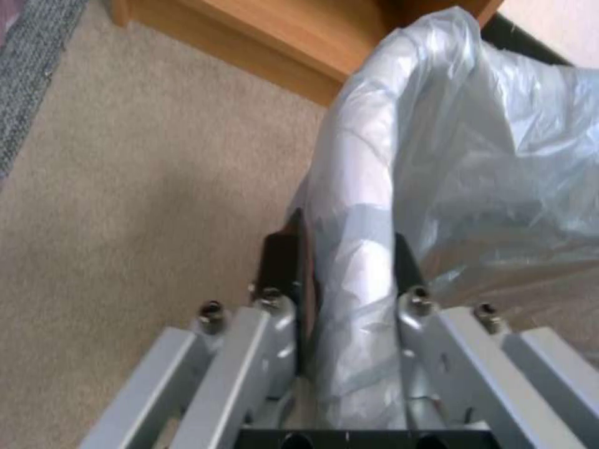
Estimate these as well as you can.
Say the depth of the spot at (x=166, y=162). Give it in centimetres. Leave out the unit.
32.2
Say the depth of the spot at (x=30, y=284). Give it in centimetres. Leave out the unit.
24.8
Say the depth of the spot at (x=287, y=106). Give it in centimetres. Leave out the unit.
40.8
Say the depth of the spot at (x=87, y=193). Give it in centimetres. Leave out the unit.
28.4
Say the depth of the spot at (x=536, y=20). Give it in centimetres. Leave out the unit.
69.6
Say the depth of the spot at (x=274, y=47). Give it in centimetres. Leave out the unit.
36.4
